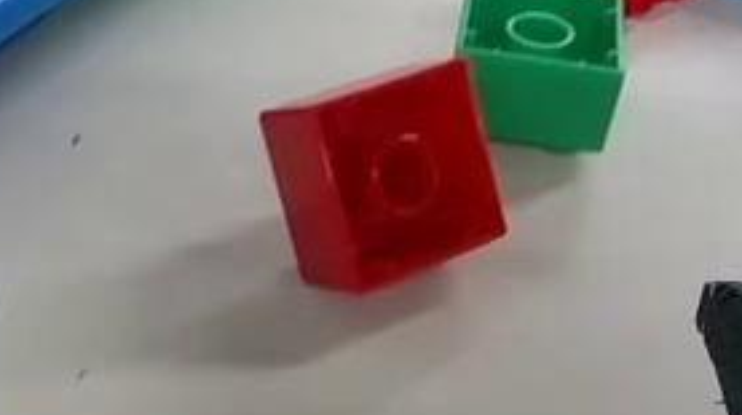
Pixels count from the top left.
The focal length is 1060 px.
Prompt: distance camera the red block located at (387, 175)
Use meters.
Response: Maybe 0.177 meters.

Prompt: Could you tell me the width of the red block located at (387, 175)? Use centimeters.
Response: Best guess: 3.6 centimeters.

